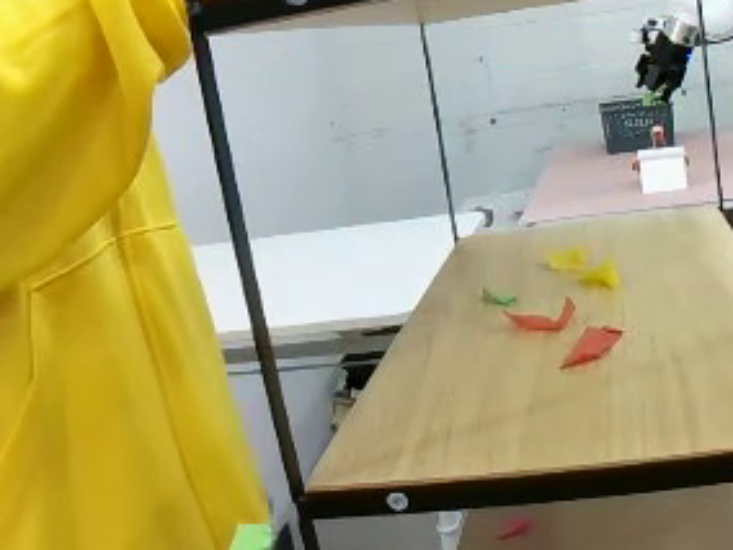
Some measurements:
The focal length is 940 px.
From the lens, the point at (556, 347) is about 43.4 cm away.
From the viewpoint, the point at (463, 187) is farther than the point at (468, 535) by approximately 313.8 cm.
The nearer to the camera, of the point at (65, 161) and the point at (530, 478), is the point at (530, 478).
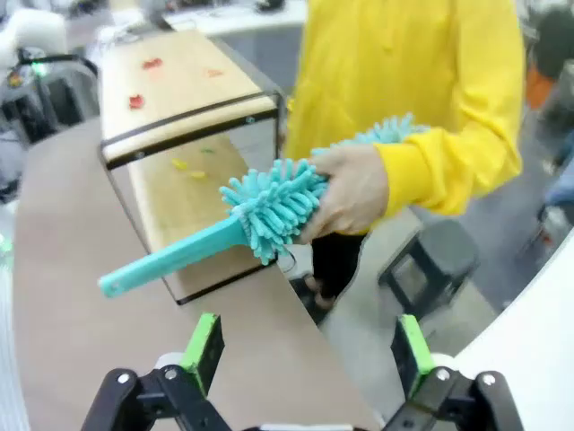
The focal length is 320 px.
From the lens, the point at (536, 39) is about 210.5 cm away.
From the viewpoint, the point at (248, 13) is farther than the point at (83, 242) by approximately 112.3 cm.
The nearer to the camera, of the point at (279, 226) and the point at (82, 322), is the point at (279, 226).
